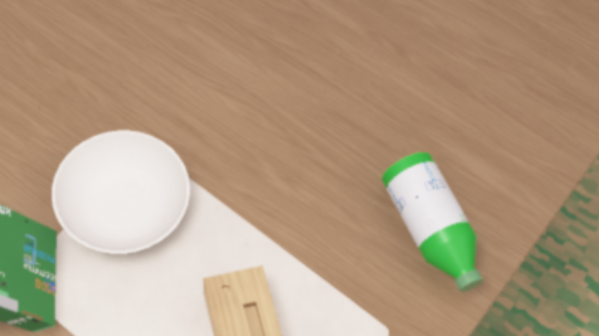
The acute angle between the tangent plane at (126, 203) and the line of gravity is 90 degrees.
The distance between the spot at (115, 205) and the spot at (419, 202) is 372 mm.
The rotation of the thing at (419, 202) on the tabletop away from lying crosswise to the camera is 66 degrees.
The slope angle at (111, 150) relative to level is 52 degrees.
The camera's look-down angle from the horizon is 61 degrees.
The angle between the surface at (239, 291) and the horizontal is 0 degrees.
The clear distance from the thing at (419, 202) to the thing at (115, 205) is 238 mm.
